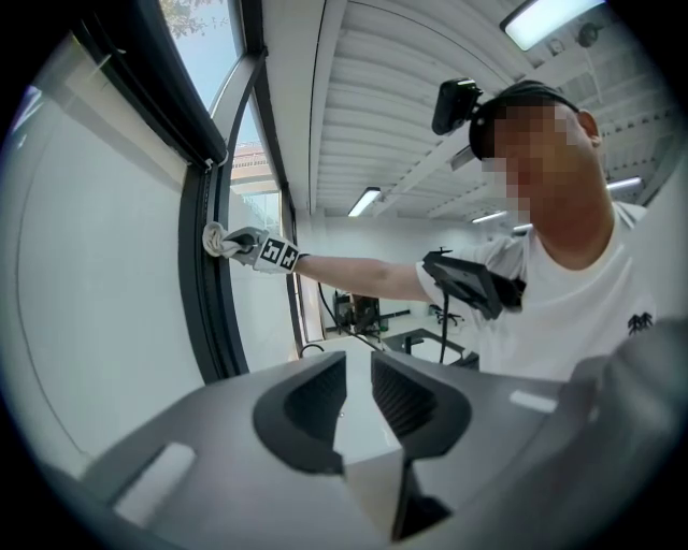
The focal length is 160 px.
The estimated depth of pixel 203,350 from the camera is twenty-seven centimetres.
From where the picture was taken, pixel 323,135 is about one hundred thirty centimetres away.
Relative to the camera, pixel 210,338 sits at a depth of twenty-eight centimetres.
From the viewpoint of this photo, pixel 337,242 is three hundred four centimetres away.
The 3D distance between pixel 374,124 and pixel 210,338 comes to one hundred eighty-eight centimetres.
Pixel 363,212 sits three hundred thirteen centimetres from the camera.
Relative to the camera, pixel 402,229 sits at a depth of three hundred thirty-nine centimetres.
